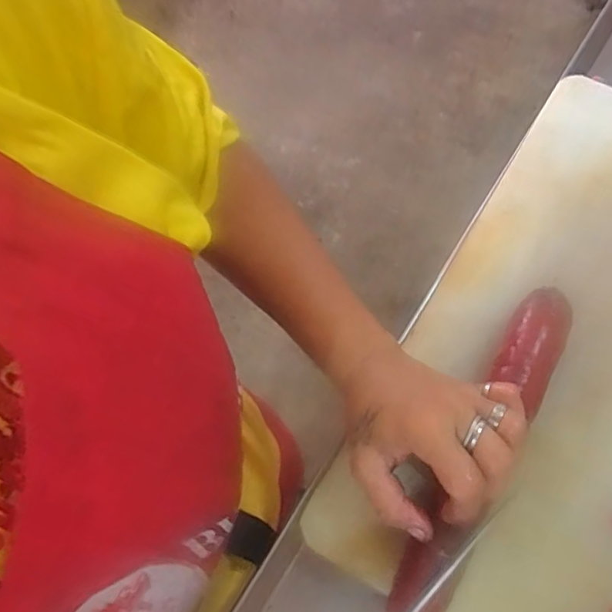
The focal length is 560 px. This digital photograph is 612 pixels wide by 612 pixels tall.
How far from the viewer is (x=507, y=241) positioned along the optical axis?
42.1 centimetres

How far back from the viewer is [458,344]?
39.1cm

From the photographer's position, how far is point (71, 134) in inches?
8.76

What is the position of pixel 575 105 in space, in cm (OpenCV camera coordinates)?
(23.4, -16.9, 47.5)

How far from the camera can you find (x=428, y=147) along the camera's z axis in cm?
150.9

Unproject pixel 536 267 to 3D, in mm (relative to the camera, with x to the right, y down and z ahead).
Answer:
(176, -27, 408)

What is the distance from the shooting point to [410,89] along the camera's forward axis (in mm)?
1575

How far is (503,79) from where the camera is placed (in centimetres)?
166.2

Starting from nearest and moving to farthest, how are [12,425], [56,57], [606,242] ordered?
1. [12,425]
2. [56,57]
3. [606,242]

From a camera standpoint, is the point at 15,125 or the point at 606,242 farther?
the point at 606,242

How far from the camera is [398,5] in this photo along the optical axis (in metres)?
1.779

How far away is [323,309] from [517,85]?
155.8 centimetres

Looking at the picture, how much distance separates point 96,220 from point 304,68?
1.640 m

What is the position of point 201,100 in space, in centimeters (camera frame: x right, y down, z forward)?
(-5.7, -11.8, 35.0)

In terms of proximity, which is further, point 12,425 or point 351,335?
point 351,335

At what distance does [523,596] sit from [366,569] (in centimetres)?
9.8

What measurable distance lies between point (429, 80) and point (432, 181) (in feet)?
1.006

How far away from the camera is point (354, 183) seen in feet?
4.975

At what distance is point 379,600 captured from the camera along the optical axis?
1.134 feet

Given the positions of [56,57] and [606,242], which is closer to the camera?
[56,57]

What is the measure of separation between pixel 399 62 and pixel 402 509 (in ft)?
5.043

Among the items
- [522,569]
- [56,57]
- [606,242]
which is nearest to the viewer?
[56,57]

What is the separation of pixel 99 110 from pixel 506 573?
0.333m
